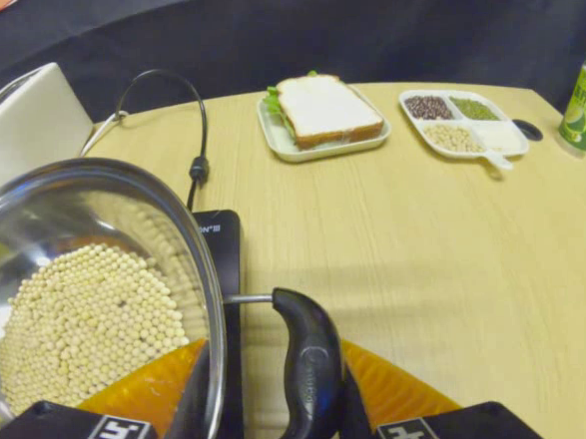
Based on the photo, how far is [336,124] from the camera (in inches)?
13.78

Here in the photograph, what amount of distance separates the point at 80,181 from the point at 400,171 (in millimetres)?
317

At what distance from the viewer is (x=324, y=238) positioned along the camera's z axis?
11.76 inches

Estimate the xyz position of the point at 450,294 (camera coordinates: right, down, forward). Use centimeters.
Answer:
(13.7, 7.3, 24.8)

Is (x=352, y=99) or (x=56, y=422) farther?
(x=352, y=99)

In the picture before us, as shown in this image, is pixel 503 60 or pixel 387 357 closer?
pixel 387 357

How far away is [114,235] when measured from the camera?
0.206 metres

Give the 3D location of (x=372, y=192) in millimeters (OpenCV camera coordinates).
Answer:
(85, -33, 332)

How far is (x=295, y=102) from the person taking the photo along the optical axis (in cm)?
38.0

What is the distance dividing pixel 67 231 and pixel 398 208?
30.4 centimetres

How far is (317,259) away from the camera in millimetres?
285

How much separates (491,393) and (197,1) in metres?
0.707

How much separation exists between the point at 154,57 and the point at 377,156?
0.457m

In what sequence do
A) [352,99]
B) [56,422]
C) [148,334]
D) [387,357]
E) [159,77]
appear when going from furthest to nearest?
[159,77], [352,99], [387,357], [148,334], [56,422]

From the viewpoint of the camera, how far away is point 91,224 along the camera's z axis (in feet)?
0.672

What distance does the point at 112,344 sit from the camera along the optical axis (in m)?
0.163

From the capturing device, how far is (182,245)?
14.9 centimetres

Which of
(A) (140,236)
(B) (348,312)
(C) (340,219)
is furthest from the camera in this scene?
(C) (340,219)

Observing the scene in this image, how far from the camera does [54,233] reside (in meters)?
0.204

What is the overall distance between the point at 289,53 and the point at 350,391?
23.83 inches

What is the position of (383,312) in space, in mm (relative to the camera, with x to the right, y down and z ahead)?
(75, 85, 245)

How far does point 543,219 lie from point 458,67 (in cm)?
48.0

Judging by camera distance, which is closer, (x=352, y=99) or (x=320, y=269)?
(x=320, y=269)
